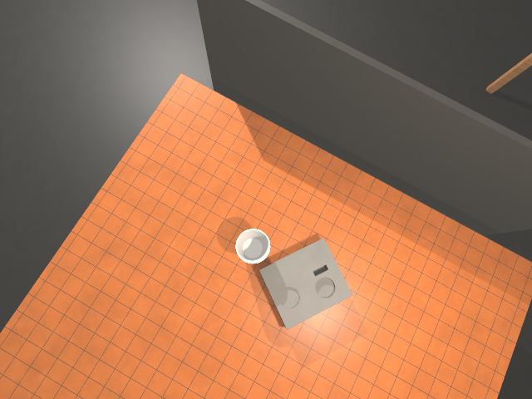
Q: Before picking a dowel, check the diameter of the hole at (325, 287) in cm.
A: 5
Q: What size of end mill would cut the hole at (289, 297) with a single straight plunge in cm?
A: 5
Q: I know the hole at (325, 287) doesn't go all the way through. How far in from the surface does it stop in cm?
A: 1
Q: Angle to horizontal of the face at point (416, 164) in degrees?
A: 90
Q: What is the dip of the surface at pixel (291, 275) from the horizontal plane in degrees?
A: 0
